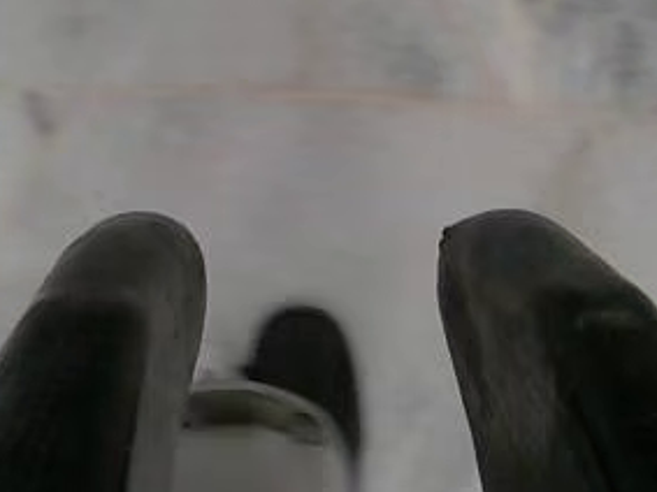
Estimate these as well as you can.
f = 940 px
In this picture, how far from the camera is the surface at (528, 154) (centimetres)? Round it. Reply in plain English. The depth at the surface at (528, 154) is 61 centimetres.
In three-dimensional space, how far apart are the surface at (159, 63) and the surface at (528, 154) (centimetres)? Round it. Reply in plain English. Between the surface at (159, 63) and the surface at (528, 154), the distance is 25 centimetres.
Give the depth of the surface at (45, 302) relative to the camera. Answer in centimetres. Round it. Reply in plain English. The distance from the camera to the surface at (45, 302) is 7 centimetres.
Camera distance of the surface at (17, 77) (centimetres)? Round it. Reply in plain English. The depth of the surface at (17, 77) is 62 centimetres.
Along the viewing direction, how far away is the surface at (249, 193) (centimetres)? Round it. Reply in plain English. The camera is separated from the surface at (249, 193) by 62 centimetres.
